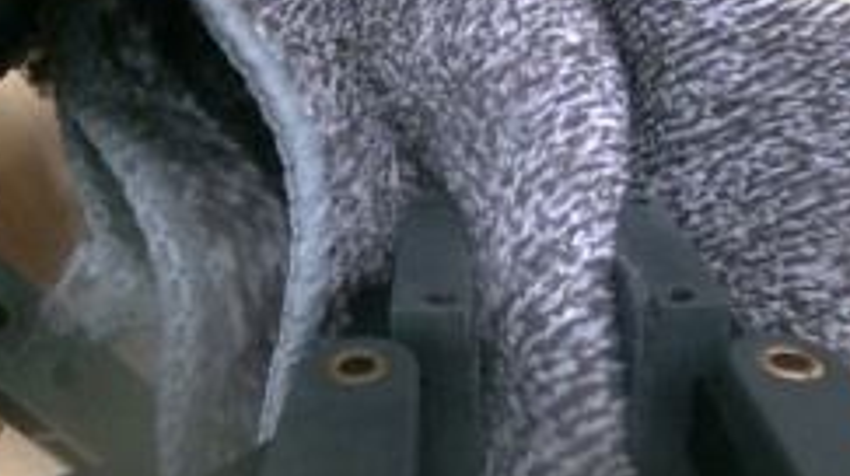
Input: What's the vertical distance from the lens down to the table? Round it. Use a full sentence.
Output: The lens's height over the table is 15 centimetres.
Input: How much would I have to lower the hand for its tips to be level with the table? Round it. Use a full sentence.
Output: The fingertips are 4 centimetres off the table.
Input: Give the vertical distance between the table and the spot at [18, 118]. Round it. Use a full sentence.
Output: The spot at [18, 118] is 0 centimetres above the table.
